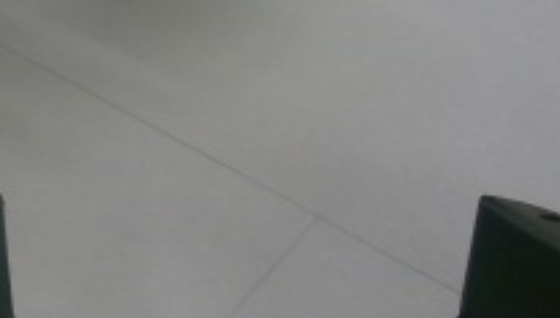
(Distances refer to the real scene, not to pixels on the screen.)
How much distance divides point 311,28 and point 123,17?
0.074m

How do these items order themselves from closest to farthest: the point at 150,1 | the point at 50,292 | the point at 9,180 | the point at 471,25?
the point at 50,292
the point at 9,180
the point at 471,25
the point at 150,1

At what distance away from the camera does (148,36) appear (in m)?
0.221

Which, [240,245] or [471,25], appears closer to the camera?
[240,245]

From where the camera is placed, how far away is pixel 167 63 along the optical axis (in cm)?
20.9

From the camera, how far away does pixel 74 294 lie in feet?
0.474

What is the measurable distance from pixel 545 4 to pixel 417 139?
0.083m

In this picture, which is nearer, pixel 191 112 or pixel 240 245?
pixel 240 245

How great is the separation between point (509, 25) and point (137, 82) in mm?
127

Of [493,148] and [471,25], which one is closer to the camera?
[493,148]

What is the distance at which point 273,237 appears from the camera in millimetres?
157

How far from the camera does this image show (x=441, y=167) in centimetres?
17.3

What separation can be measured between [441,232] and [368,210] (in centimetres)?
1.9

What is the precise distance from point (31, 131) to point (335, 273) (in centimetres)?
10.9

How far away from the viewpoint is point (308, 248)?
6.08 inches

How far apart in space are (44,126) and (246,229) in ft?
0.266

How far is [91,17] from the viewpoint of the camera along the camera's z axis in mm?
232

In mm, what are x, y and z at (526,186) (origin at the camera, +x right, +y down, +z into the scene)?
(64, 8, 168)

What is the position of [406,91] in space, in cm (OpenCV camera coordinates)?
(3.8, -2.1, 19.5)

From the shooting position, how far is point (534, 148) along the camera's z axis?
178mm

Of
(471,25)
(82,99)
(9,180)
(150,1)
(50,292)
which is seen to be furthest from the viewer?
(150,1)

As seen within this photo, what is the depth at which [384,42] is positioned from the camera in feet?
0.700

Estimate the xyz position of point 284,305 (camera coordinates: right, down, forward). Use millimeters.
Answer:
(1, 35, 143)
